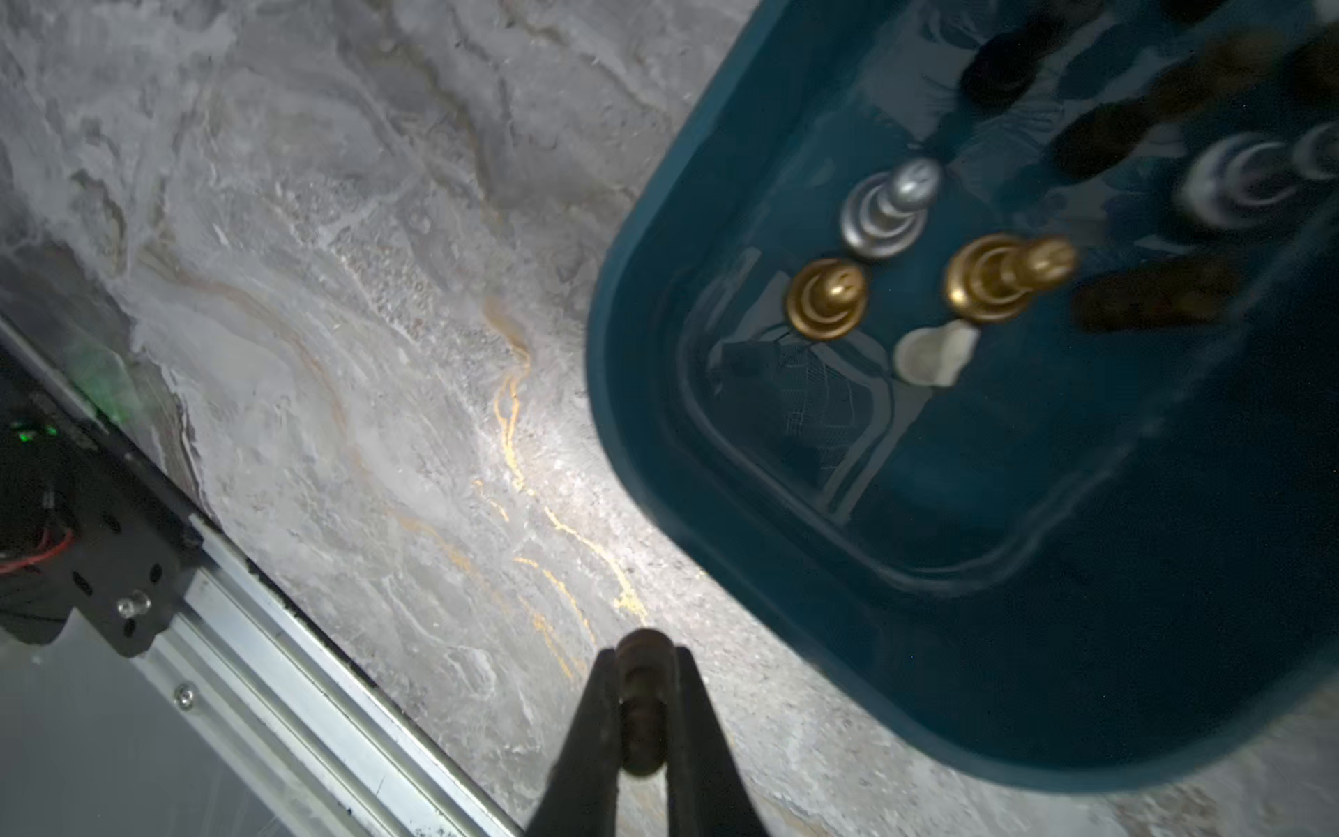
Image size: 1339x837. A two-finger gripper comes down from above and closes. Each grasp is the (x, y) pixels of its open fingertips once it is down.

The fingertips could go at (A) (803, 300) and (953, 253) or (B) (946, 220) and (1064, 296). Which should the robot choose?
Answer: B

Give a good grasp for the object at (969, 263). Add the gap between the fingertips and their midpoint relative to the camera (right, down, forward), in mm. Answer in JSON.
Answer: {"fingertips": [[881, 298], [1096, 262]], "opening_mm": 60, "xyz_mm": [103, -37, 144]}

